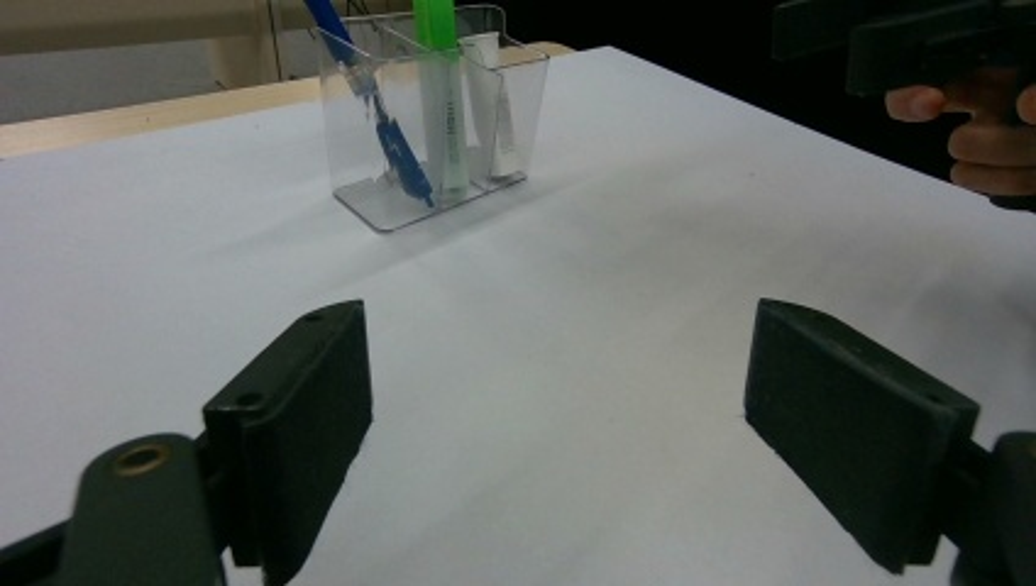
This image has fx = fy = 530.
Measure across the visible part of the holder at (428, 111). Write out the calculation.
Real size ≈ 13.3 cm
Edges: (325, 128), (539, 107)
Size in the image = √((539 − 325)² + (128 − 107)²) = 215 px
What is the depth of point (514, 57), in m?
0.344
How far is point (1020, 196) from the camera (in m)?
0.250
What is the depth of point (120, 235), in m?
0.282
